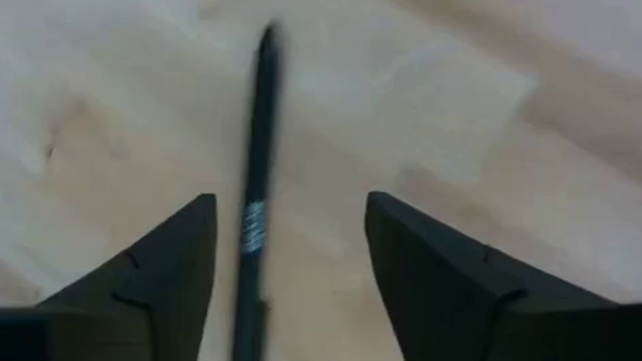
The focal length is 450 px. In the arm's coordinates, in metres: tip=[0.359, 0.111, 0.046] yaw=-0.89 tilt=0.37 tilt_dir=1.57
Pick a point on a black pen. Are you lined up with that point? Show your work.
Black pen: at (259, 172)
Going straight down, the gripper lands at: (336, 173)
Error right in the picture ≈ -0.028 m
Error up in the picture ≈ 0.000 m
Picture right, in the arm's axes = (cos(yaw), sin(yaw)) = (cos(-0.89), sin(-0.89)) = (0.629, -0.777)
Picture up, in the arm's axes = (-sin(yaw), cos(yaw)) = (0.777, 0.629)
Move = error right × picture right + error up × picture up = -0.028 × (0.629, -0.777) + 0.000 × (0.777, 0.629) = (-0.018, 0.022) m
New position = tip + move = (0.359, 0.111) + (-0.018, 0.022) = (0.341, 0.133) m
Length of the move = √((-0.018)² + 0.022²) = 0.028 m
Lined up (within 0.02 m)? 0.028 ≥ 0.02, so no
